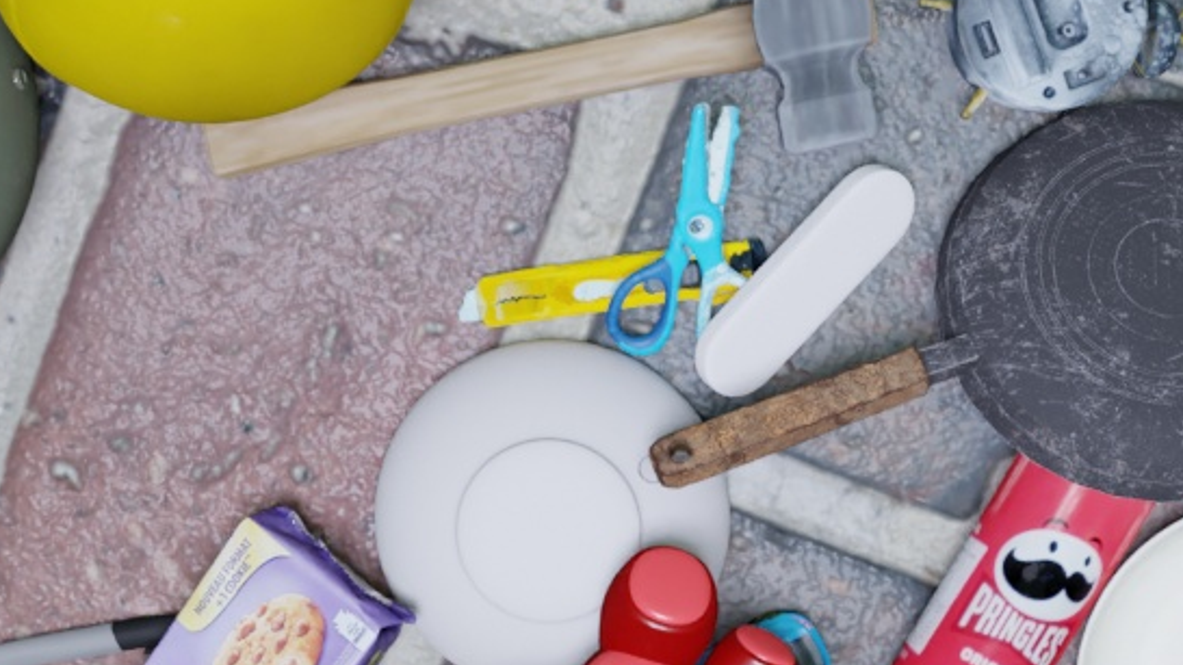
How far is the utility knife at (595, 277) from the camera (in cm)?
97.5
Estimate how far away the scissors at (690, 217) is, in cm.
94.2
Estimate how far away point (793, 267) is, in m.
0.95
